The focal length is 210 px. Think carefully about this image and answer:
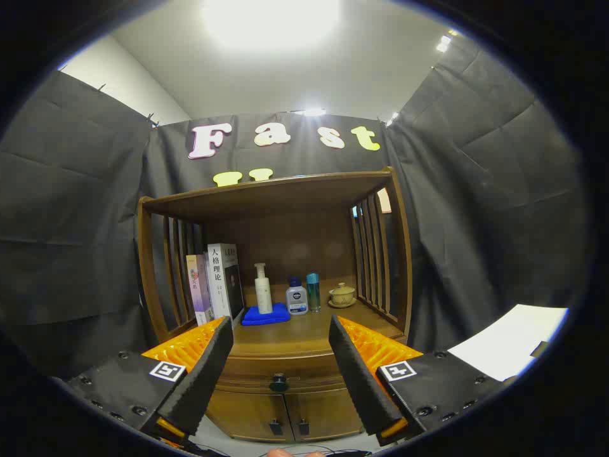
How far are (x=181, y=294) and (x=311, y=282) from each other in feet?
1.217

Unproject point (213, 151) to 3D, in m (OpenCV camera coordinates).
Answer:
(-0.560, -0.567, 1.138)

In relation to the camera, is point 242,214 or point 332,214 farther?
point 332,214

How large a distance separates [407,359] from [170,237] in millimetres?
616

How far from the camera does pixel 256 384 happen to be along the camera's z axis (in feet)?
1.053

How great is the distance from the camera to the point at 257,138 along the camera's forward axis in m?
1.225

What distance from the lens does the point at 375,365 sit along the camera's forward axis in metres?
0.074

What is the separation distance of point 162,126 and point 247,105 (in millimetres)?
1505

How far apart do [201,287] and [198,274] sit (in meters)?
0.039

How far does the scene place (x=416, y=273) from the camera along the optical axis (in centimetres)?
109.1

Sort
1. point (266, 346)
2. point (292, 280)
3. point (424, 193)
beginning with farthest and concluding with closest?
point (424, 193) > point (292, 280) > point (266, 346)

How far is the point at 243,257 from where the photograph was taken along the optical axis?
684 millimetres

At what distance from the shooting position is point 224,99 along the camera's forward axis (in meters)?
2.057

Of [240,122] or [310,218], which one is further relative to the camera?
[240,122]

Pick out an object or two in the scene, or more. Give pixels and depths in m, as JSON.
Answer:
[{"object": "dark round knob", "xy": [278, 383], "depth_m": 0.311}, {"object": "pump bottle", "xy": [262, 289], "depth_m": 0.573}, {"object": "lidded cup", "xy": [342, 295], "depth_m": 0.585}, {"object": "blue cloth", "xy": [258, 318], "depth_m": 0.505}, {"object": "countertop stand books", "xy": [217, 282], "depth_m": 0.466}]

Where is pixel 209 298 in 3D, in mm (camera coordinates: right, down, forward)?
(-252, 216, 487)

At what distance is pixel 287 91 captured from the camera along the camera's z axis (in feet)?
6.585

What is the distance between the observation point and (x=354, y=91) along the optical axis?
6.266ft
